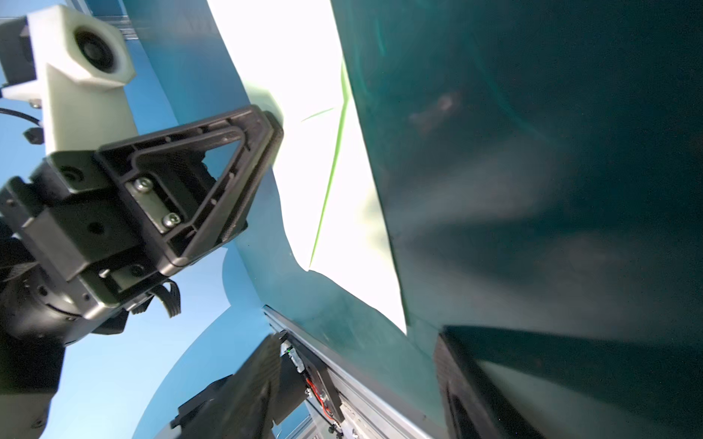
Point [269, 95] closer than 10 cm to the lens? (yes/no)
No.
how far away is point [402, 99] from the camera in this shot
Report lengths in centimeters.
6.9 cm.
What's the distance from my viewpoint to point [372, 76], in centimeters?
7.4 cm.
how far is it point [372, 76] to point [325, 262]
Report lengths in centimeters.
11.1 cm.
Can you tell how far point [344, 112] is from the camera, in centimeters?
8.9 cm.
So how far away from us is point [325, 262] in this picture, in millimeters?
161 mm.
